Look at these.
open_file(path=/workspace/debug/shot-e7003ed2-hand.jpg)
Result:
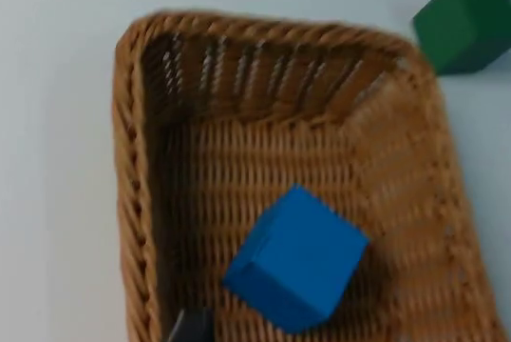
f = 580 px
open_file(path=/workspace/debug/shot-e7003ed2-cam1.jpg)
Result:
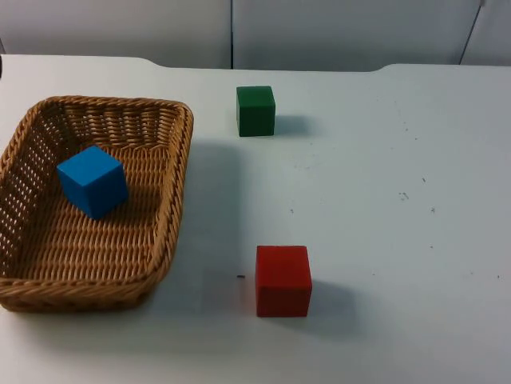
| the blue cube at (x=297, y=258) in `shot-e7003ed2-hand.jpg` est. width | 6.3 centimetres |
